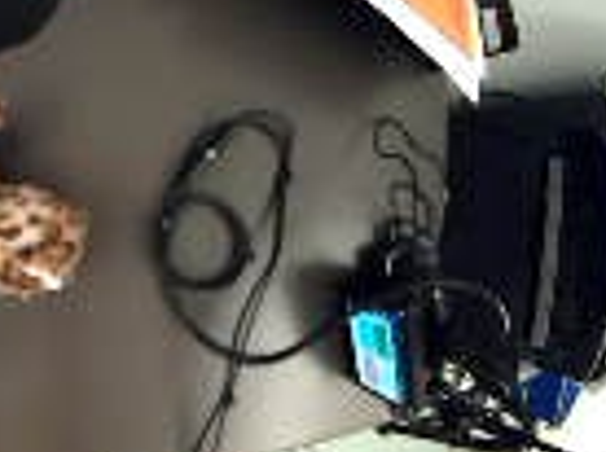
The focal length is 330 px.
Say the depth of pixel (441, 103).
47.0 cm
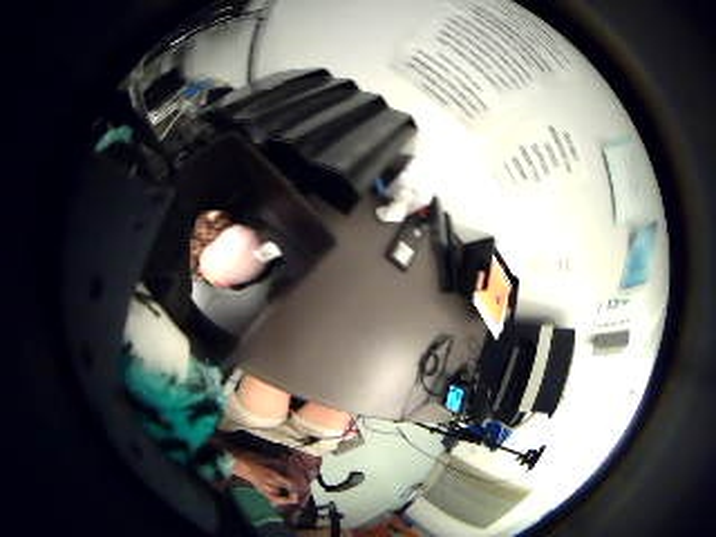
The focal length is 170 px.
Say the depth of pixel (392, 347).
45.7 cm
